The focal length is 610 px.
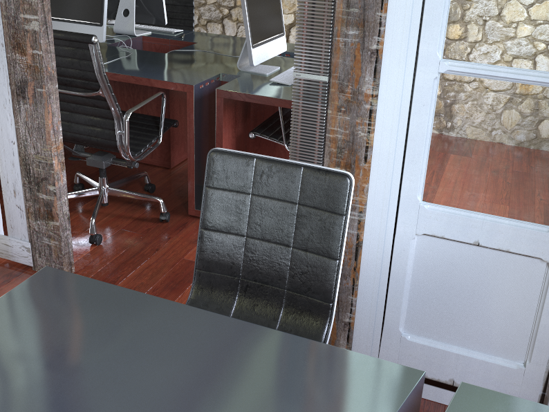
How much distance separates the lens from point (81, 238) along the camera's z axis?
122 inches

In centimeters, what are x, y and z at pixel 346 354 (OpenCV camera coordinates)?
(16, 32, 136)

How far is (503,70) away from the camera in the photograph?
1.65 m

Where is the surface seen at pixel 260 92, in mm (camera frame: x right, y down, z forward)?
(-69, -554, 2954)

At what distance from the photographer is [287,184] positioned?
1674 millimetres

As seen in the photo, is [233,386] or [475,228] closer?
[233,386]

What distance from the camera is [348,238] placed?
6.66 ft

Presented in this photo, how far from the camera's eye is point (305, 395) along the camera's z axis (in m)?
1.24

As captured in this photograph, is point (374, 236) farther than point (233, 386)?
Yes

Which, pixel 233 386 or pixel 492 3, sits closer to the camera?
pixel 233 386

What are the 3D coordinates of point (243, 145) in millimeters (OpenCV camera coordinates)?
(-168, -332, 3348)

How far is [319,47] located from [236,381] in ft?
3.32

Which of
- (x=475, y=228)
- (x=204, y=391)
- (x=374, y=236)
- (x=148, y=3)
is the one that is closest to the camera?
(x=204, y=391)

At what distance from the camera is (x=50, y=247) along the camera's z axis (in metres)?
2.72

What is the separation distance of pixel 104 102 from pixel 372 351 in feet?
5.36

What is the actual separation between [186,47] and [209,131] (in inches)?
33.0

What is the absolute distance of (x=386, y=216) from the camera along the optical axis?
195cm

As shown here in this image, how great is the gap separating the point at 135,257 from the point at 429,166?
1.62 m

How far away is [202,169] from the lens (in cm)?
330

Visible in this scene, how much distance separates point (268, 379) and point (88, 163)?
2.18 m

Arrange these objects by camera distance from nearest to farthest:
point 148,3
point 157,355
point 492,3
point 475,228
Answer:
point 157,355, point 492,3, point 475,228, point 148,3

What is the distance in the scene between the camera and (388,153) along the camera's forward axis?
1866 millimetres

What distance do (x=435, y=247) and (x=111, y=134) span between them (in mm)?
1675
